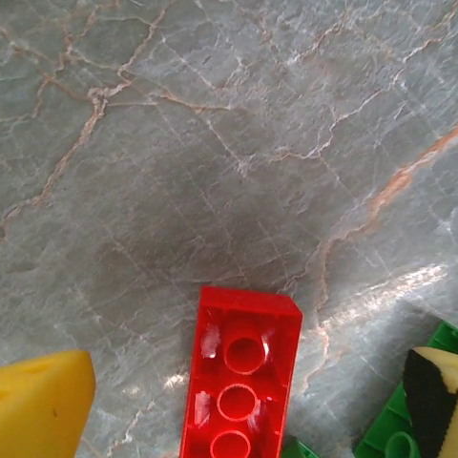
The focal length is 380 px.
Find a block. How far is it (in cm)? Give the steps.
Pixel: (247, 329)
Edge pixels: (190, 371), (290, 383)
Size in pixels = sqrt((290 - 190)**2 + (383 - 371)**2) = 101 px
Physical size ~ 3.2 cm
Depth = focal length * physical size / size in pixels = 380 * 3.2 / 101 = 12.0 cm
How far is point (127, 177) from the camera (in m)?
0.13
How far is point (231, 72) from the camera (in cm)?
12.6
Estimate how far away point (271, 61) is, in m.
0.13
